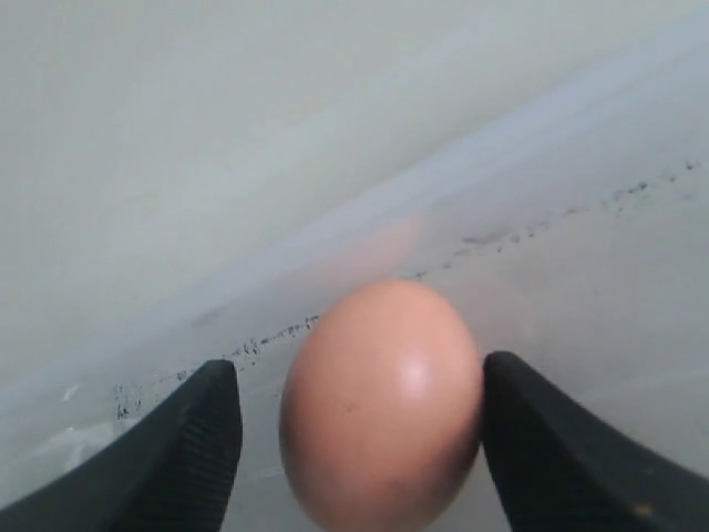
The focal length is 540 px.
depth from camera for the loose egg at 382,405
Answer in inches. -> 4 inches
